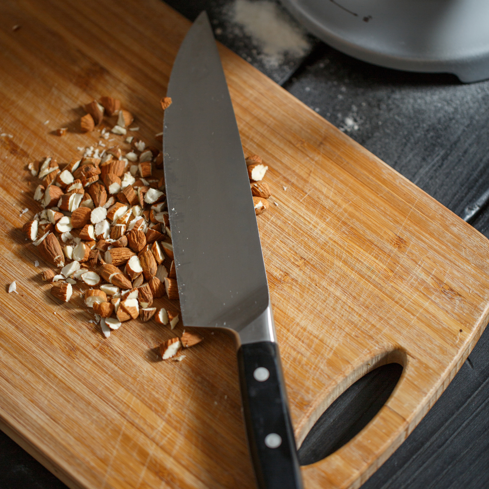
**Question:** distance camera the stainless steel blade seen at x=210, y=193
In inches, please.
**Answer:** 15.6 in

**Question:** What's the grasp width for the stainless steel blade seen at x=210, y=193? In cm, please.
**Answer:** 4.9 cm

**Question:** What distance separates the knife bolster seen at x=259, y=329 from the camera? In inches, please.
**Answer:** 14.0 in

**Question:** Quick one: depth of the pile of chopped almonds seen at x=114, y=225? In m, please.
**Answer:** 0.397 m

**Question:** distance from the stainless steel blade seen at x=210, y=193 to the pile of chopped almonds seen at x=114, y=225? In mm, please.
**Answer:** 61 mm

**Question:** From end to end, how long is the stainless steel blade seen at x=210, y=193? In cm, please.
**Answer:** 19.0 cm

